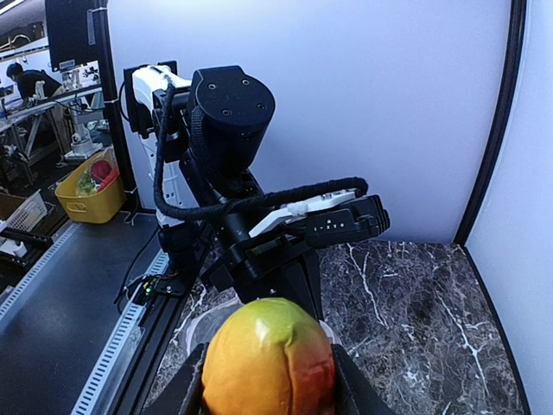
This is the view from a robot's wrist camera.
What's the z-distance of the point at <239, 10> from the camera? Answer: About 22 in.
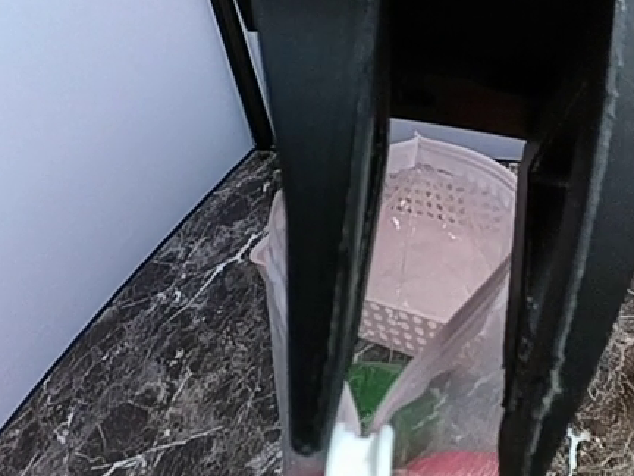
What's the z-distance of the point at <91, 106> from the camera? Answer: About 26 in.
